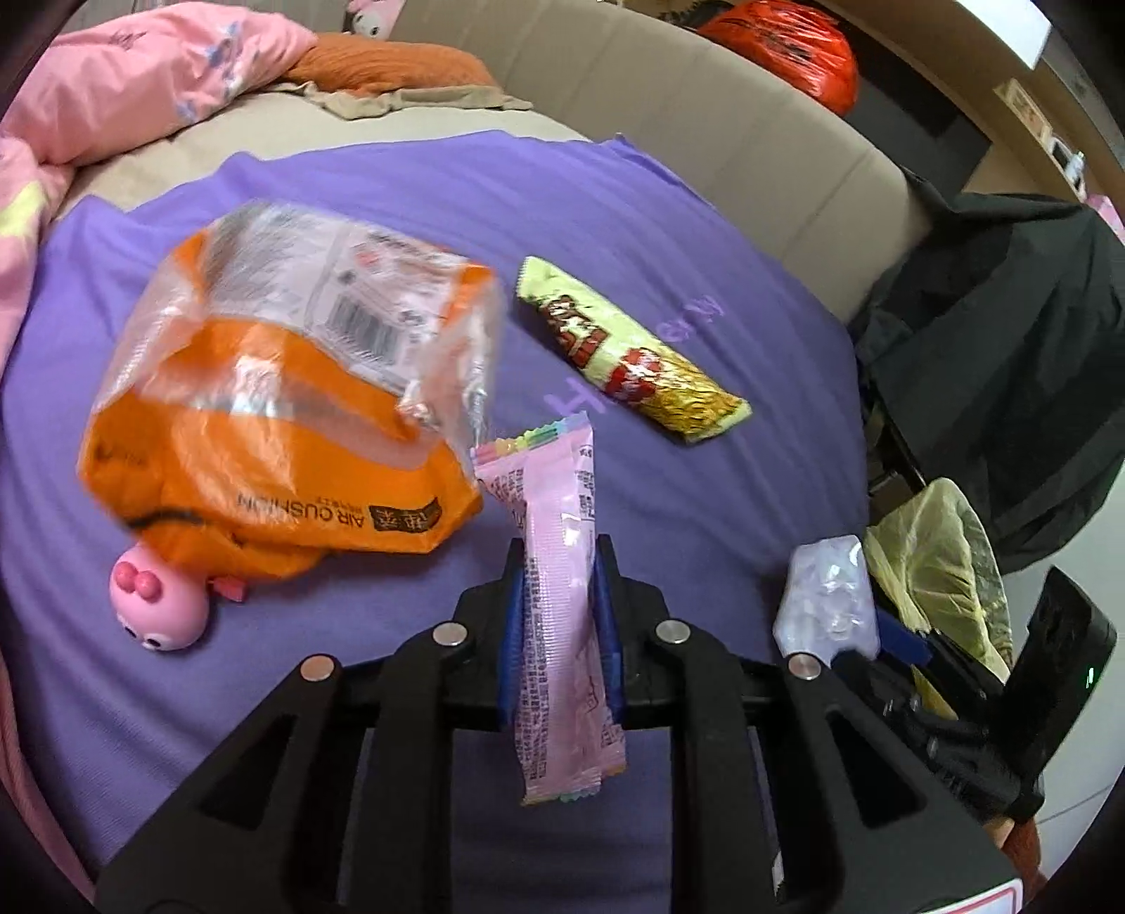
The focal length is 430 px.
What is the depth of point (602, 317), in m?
0.236
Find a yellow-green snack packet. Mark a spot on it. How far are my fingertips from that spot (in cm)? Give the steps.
Where the fingertips would meet: at (557, 561), depth ≈ 13.1 cm
Yellow-green snack packet: at (625, 358), depth ≈ 22.7 cm
Ahead = object depth − fingertip depth = 22.7 − 13.1 = 9.6 cm
Right of the fingertips ≈ 3.7 cm
Down from the fingertips ≈ -8.3 cm
Total distance = √(ahead² + right² + down²) = √(9.6² + 3.7² + (-8.3)²) = 13.2 cm
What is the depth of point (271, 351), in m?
0.101
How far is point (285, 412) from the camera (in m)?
0.100
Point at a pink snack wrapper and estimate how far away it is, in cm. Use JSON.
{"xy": [558, 598], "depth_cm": 10.0}
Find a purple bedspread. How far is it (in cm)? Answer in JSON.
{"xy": [633, 210], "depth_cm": 45.8}
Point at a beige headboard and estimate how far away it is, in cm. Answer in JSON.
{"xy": [703, 113], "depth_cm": 59.5}
